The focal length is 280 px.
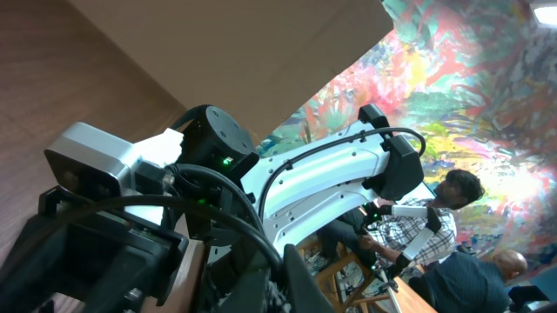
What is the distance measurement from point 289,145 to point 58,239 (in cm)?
251.5

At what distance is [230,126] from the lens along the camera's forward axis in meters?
0.26

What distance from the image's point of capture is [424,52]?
2299mm

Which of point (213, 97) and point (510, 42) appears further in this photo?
point (510, 42)

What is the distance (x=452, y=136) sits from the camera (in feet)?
8.72

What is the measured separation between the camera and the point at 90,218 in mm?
175

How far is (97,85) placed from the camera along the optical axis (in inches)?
25.22

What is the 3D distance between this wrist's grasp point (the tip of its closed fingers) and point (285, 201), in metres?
0.25

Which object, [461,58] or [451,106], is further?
[451,106]

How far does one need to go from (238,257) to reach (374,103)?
231.0 cm

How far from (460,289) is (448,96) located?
1.57 meters

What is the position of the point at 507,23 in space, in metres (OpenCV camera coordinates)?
(1.809, -1.063, 2.207)

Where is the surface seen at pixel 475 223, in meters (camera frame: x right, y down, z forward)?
(2.239, 0.748, 3.181)

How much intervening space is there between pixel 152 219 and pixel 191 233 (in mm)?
104

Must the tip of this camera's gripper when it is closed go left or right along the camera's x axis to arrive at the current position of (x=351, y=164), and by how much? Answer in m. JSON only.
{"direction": "right", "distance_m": 0.088}

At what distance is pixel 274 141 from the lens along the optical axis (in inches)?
104.07

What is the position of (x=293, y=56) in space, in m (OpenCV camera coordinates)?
(0.044, -0.306, 0.852)

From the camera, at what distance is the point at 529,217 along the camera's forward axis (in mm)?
3171

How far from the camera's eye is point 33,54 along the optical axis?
0.55 metres

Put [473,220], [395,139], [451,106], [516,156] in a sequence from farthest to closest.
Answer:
[473,220]
[516,156]
[451,106]
[395,139]

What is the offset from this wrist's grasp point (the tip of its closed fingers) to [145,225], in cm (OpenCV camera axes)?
(-8.9, 1.3, 9.5)

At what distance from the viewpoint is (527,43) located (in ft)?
7.50

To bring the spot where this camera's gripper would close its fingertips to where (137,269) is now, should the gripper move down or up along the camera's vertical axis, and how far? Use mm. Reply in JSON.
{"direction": "down", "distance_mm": 31}

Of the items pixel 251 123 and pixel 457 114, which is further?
pixel 457 114

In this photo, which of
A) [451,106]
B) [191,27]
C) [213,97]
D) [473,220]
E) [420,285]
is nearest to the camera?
[191,27]

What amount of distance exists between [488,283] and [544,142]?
1.74 metres

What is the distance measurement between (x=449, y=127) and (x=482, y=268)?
1.25 meters
